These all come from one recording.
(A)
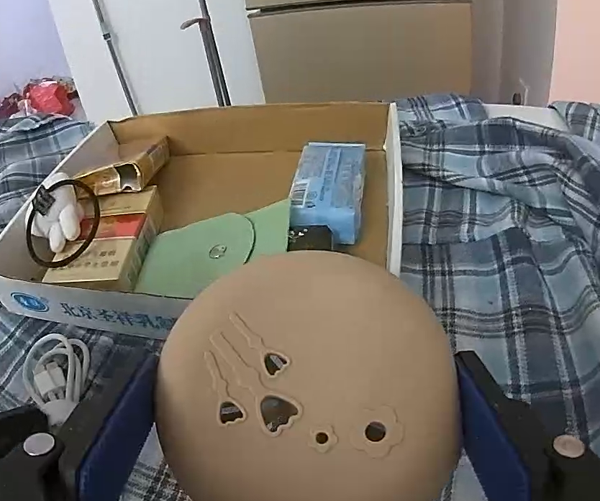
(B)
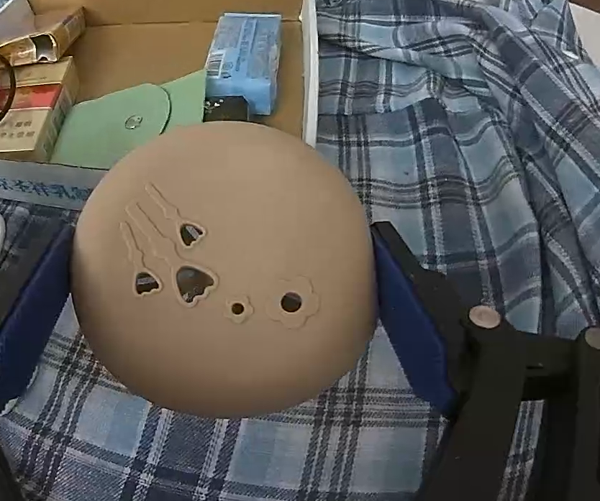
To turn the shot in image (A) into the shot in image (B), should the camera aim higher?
no
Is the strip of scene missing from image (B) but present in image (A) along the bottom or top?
top
